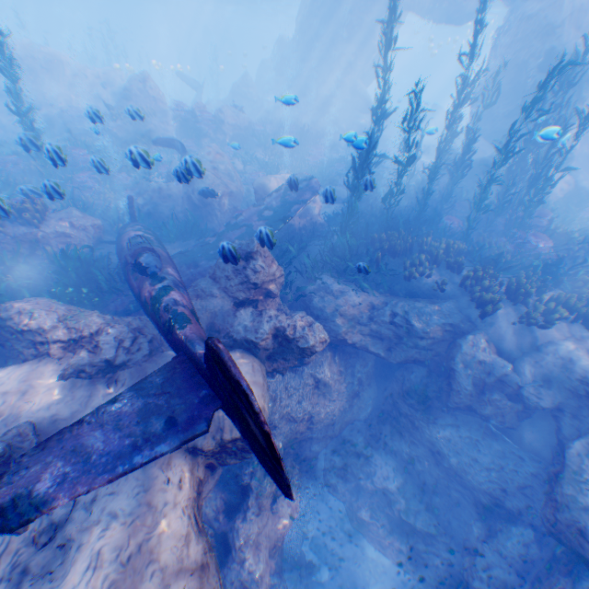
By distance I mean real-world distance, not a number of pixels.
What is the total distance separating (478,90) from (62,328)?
969 inches

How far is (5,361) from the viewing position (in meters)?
6.60

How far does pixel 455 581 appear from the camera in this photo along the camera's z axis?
9.19 meters

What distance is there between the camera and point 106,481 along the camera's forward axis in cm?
320

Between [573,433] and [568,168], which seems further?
[568,168]

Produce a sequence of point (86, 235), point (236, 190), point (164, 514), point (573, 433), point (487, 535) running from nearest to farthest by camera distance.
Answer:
point (164, 514) < point (573, 433) < point (487, 535) < point (86, 235) < point (236, 190)

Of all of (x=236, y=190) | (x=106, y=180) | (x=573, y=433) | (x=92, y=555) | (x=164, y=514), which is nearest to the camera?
(x=92, y=555)

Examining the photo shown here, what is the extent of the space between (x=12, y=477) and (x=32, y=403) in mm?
2549

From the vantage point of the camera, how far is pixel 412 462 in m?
10.6

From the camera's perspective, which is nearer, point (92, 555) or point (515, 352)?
point (92, 555)

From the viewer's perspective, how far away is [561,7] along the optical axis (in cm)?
1386

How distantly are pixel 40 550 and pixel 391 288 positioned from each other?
9.93 meters

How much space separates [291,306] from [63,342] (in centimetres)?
602

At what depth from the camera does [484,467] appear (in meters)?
8.77

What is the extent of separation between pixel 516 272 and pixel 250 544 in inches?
449

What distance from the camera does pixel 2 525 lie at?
288cm

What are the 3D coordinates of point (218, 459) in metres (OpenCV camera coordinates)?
(-1.41, 3.08, 5.48)

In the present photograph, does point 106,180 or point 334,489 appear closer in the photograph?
point 334,489

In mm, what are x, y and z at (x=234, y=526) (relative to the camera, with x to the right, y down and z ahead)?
(-1298, 5003, 6340)

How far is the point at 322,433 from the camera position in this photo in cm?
962

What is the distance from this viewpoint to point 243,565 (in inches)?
240

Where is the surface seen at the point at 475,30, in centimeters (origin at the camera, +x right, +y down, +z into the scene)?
(652, -951, 1062)

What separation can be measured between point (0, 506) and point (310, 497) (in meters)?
15.7
